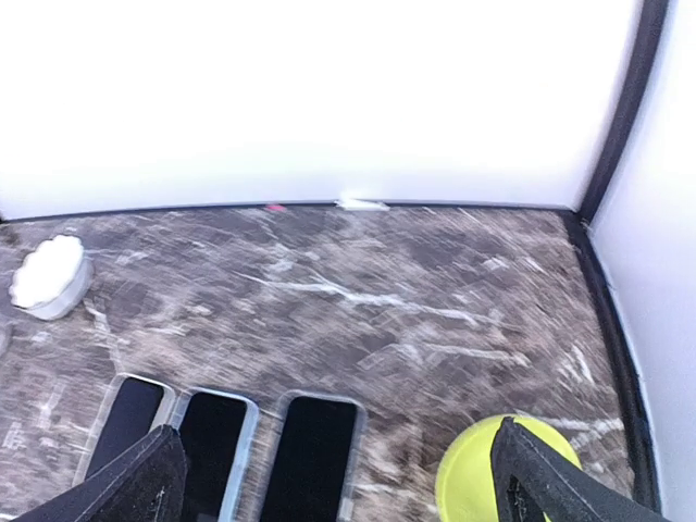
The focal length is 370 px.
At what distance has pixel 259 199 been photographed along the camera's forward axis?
1.792 feet

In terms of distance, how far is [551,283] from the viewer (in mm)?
386

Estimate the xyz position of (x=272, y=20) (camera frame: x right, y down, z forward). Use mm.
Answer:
(-72, -266, 347)

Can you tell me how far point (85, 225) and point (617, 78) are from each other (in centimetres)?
82.6

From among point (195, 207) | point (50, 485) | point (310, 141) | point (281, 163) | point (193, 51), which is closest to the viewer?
point (50, 485)

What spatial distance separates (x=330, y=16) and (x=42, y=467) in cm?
58.9

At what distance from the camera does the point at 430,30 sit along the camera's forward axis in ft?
1.113

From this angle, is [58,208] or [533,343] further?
[58,208]

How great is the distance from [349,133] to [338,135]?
0.014 m

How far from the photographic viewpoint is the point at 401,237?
454 mm

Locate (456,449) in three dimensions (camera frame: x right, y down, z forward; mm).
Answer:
(87, 138, 242)

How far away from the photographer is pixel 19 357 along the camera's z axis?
1.238 feet

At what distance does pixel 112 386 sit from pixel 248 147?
34.8cm

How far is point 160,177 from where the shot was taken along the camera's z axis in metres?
0.531

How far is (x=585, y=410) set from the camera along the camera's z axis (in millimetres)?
286

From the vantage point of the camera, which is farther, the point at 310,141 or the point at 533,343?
the point at 310,141

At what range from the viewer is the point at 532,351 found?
0.336 meters
